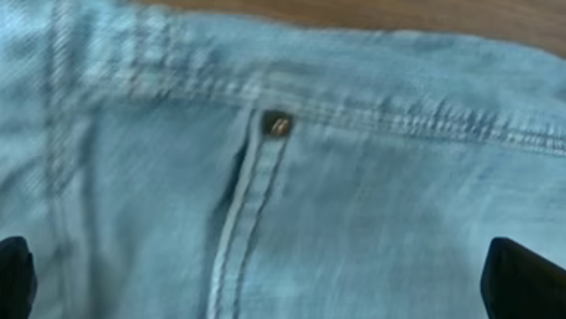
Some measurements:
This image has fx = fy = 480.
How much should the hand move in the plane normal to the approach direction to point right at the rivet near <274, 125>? right by 0.5 centimeters, then down by 2.3 centimeters
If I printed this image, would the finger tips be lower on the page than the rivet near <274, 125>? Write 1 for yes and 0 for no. 1
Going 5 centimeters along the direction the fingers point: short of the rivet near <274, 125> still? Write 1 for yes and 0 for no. 1
